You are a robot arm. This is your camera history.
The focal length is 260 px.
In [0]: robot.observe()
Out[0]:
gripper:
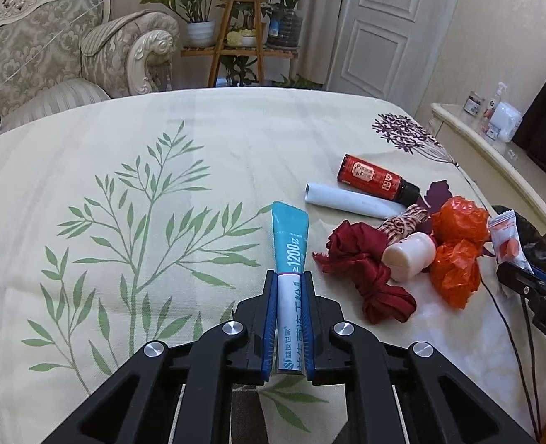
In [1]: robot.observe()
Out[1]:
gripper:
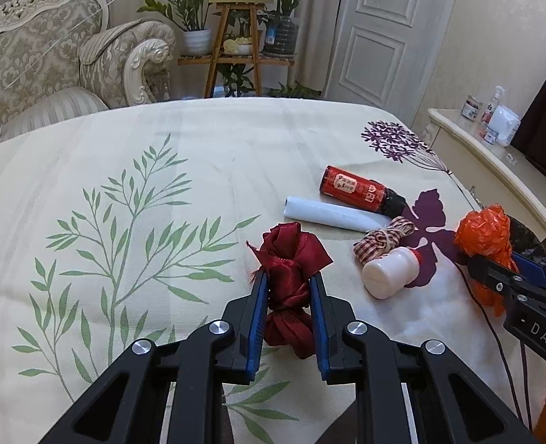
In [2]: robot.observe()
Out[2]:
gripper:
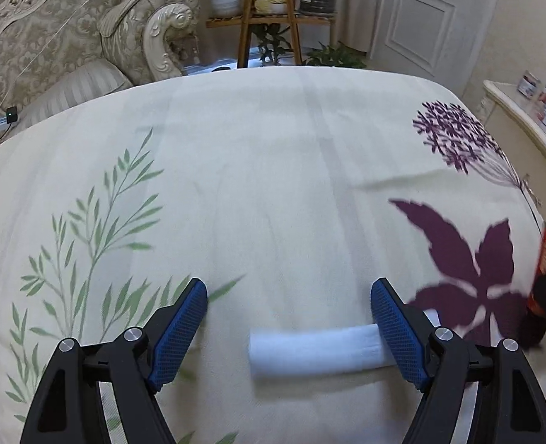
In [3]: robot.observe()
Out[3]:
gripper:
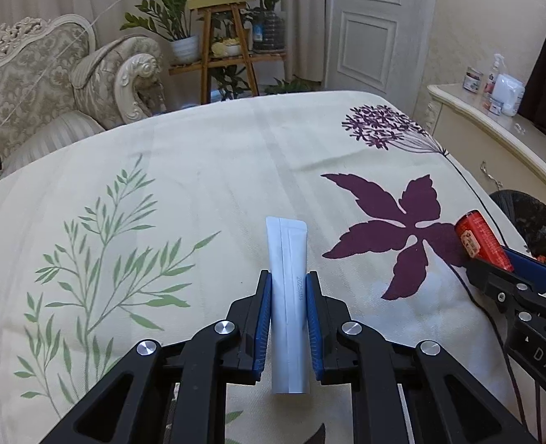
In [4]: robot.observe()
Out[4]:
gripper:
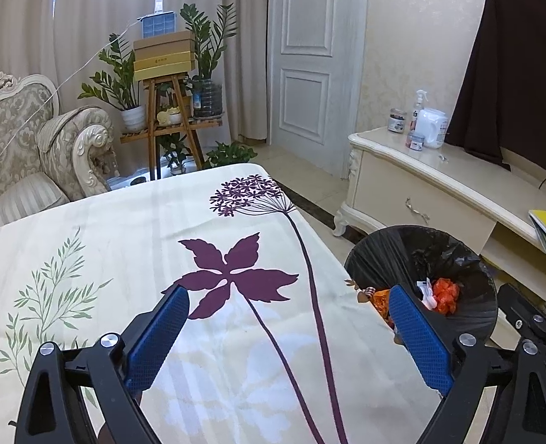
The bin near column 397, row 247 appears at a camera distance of 42.1 centimeters.
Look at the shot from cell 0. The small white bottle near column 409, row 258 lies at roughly 13.8 centimeters from the camera.
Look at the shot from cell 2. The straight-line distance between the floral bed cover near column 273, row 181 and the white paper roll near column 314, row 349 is 9.9 centimeters.
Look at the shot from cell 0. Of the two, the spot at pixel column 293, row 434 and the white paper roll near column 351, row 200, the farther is the white paper roll near column 351, row 200.
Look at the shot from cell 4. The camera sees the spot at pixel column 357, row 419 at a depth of 13.9 centimeters.
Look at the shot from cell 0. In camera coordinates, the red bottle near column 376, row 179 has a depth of 19.2 centimeters.
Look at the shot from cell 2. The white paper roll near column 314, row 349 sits 9.8 centimeters from the camera.
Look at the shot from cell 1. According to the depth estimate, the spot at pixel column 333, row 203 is 20.3 centimeters from the camera.
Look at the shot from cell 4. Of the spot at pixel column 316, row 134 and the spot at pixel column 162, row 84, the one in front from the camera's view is the spot at pixel column 162, row 84.
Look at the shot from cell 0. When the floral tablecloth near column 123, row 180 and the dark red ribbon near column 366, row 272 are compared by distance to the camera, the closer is the dark red ribbon.
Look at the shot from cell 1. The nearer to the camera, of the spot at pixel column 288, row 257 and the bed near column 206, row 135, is the spot at pixel column 288, row 257.
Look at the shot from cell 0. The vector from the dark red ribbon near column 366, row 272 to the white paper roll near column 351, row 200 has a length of 6.9 centimeters.
